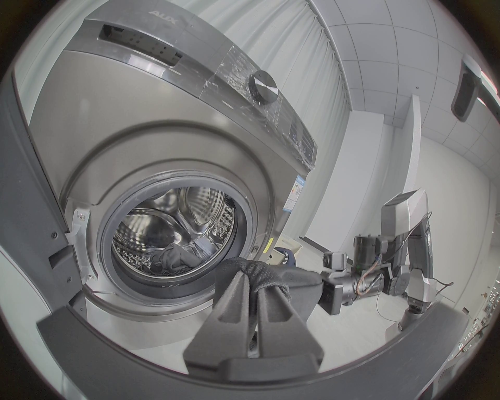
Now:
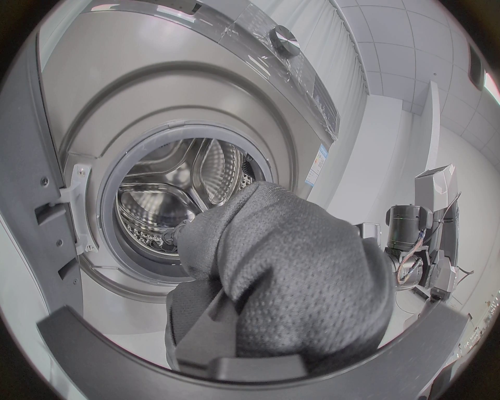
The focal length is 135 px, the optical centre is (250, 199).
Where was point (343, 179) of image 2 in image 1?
[326, 192]
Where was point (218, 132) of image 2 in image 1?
[201, 180]
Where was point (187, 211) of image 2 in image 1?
[174, 232]
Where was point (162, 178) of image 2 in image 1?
[149, 203]
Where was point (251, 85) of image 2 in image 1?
[231, 135]
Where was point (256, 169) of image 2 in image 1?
[236, 204]
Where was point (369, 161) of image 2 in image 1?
[351, 175]
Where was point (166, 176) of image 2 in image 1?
[154, 201]
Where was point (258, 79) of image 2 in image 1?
[237, 130]
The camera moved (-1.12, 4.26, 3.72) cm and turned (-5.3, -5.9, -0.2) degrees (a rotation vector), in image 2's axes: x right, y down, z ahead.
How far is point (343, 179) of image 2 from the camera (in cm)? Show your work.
Match in image 1: (326, 192)
Lens distortion: too large to triangulate
Depth by eye ≈ 210.0 cm
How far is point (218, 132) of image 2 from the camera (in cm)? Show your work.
Match in image 1: (201, 180)
Lens distortion: too large to triangulate
Depth by eye ≈ 16.8 cm
